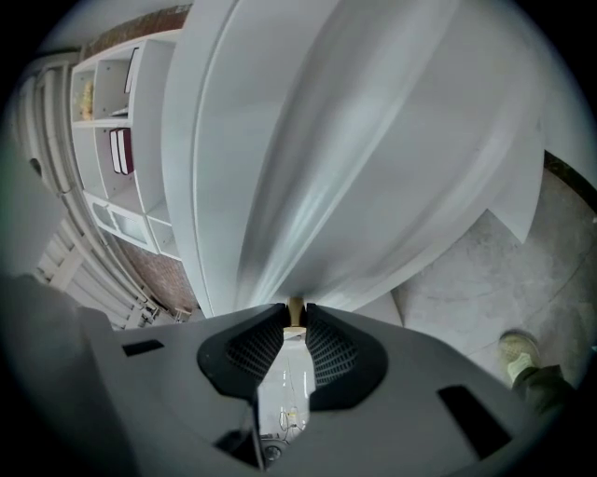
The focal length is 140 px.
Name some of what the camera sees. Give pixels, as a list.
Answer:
- drawer (317,215)

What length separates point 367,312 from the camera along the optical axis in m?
0.541

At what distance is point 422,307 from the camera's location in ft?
1.523
